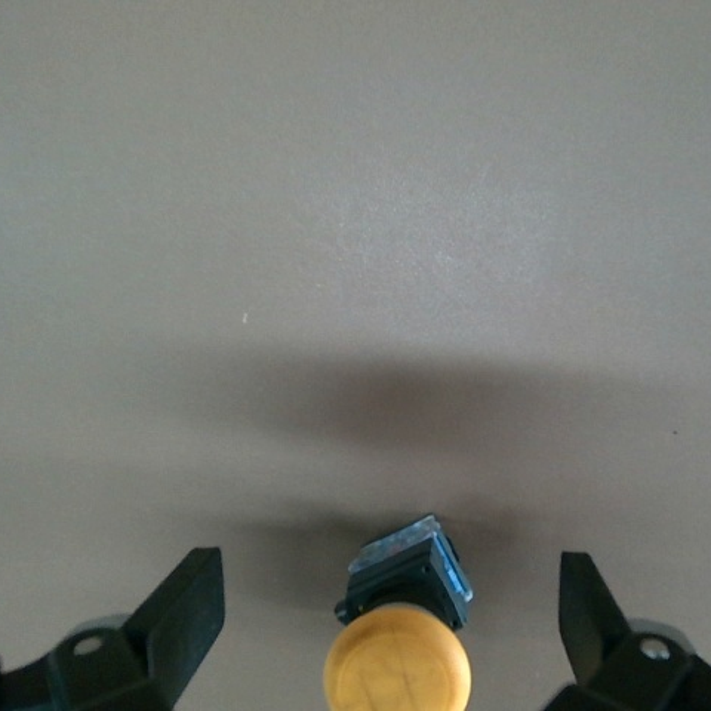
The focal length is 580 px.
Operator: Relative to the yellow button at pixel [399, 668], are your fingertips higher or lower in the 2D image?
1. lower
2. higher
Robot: 2. higher
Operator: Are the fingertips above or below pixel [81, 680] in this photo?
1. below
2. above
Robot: 2. above
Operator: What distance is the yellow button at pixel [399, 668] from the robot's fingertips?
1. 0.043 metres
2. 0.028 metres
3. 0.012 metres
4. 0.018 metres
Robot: 2. 0.028 metres
